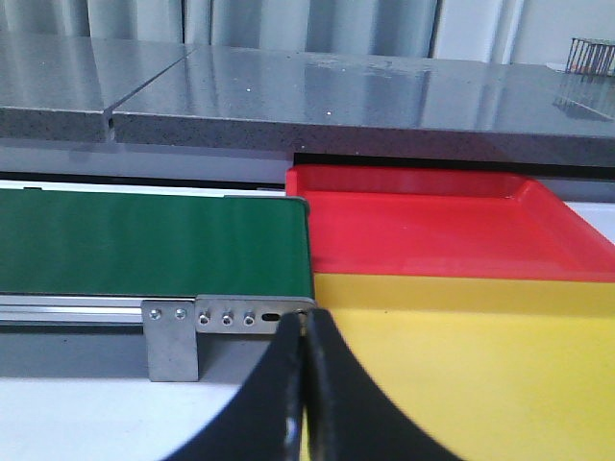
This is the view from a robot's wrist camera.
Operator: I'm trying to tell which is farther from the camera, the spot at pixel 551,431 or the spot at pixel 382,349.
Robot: The spot at pixel 382,349.
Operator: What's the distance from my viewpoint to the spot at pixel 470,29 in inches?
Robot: 44.7 inches.
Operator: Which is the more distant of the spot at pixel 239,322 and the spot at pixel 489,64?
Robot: The spot at pixel 489,64.
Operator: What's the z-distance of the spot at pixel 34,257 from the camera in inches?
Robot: 13.0 inches.
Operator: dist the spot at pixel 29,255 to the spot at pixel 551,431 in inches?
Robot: 14.5 inches.
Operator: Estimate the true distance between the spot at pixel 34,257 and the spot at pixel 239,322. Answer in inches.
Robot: 6.0 inches.
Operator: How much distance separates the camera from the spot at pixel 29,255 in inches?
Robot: 13.1 inches.
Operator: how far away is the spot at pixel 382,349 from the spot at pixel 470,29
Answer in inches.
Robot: 39.5 inches.
